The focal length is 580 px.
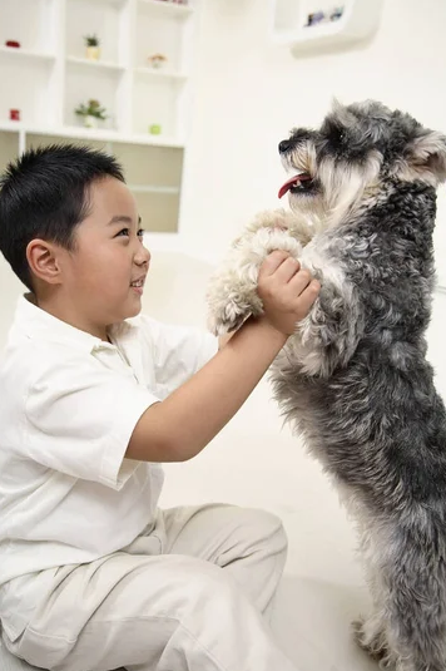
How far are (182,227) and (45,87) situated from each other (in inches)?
62.5

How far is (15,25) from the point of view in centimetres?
436

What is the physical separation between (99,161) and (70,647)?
87 centimetres

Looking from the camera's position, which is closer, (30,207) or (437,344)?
(30,207)

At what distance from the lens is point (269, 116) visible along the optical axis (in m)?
3.99

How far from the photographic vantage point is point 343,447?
3.42 feet

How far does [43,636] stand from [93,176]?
31.8 inches

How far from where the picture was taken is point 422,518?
1009mm

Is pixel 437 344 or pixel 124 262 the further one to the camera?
pixel 437 344

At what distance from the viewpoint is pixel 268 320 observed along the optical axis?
3.09 ft

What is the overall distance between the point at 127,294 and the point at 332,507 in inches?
40.1

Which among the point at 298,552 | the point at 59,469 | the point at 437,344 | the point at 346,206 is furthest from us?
the point at 437,344

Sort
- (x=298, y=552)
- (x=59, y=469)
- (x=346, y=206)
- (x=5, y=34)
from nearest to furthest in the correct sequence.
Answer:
(x=59, y=469) < (x=346, y=206) < (x=298, y=552) < (x=5, y=34)

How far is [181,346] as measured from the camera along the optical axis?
4.29 feet

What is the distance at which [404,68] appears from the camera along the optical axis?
288 centimetres

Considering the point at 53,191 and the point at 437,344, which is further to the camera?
the point at 437,344

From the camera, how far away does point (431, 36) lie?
2.72m

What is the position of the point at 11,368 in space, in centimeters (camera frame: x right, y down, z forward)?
(-35, 5, 97)

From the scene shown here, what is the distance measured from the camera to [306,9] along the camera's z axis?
141 inches

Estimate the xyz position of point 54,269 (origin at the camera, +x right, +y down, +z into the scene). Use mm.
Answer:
(-304, -120, 1041)

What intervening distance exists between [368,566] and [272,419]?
119cm

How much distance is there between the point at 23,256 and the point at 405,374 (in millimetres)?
727

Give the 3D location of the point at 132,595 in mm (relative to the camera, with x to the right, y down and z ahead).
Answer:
(-154, 440, 984)
